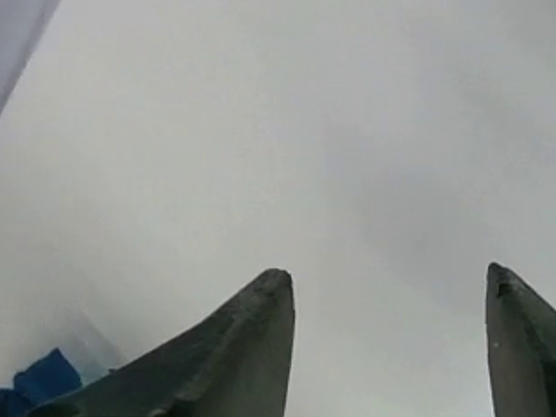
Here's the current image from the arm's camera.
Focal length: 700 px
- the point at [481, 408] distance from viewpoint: 263 mm
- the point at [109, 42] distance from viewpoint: 335 mm
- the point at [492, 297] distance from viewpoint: 133 mm
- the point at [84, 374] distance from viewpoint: 373 mm
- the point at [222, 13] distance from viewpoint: 301 mm
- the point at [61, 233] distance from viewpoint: 367 mm
